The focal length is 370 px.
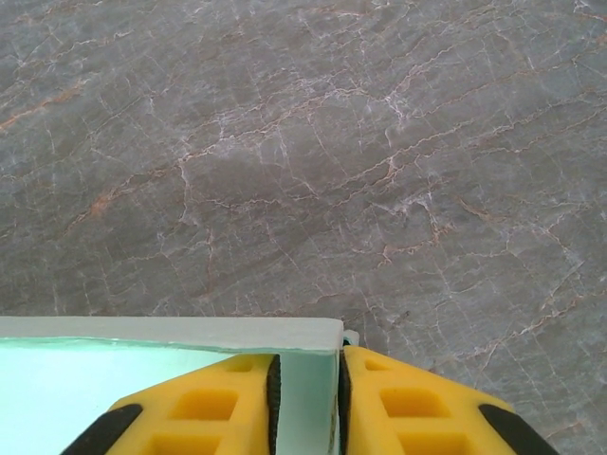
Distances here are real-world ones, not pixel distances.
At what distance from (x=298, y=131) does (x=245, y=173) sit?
0.149ft

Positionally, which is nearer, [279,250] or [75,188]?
[279,250]

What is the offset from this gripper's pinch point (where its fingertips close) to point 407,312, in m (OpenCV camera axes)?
(0.056, 0.014, 0.115)

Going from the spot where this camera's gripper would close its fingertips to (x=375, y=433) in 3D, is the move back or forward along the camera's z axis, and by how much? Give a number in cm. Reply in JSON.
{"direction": "back", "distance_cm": 3.8}

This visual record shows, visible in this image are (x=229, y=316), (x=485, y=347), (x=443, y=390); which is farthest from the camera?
(x=229, y=316)

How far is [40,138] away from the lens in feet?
0.898

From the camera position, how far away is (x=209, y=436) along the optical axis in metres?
0.057

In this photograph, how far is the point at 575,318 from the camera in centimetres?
19.7

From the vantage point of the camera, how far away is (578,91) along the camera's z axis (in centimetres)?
23.0

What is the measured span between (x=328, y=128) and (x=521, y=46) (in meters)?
0.139

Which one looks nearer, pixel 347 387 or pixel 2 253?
pixel 347 387

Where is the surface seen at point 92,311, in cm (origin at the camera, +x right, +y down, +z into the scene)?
(-13.6, 5.5, 23.3)

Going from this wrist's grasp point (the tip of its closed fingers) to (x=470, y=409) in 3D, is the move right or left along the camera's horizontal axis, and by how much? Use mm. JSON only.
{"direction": "right", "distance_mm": 27}

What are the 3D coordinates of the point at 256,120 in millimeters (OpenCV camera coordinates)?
(-35, -71, 254)

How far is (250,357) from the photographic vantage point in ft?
0.270

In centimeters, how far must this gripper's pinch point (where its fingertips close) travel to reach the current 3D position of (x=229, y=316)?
13.7

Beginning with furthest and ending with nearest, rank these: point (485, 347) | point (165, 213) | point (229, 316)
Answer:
point (165, 213) → point (229, 316) → point (485, 347)

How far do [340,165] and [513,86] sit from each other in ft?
0.402

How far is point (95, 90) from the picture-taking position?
27.9 cm

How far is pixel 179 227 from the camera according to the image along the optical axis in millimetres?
240

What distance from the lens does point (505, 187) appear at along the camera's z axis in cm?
22.0

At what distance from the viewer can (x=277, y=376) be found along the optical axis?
85 mm

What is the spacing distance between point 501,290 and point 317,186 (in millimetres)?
122

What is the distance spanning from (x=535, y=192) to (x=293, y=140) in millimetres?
151

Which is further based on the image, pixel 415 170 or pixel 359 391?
pixel 415 170

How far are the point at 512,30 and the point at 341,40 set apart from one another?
115 mm

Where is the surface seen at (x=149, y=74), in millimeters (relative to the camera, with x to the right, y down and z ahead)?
(-119, -113, 276)
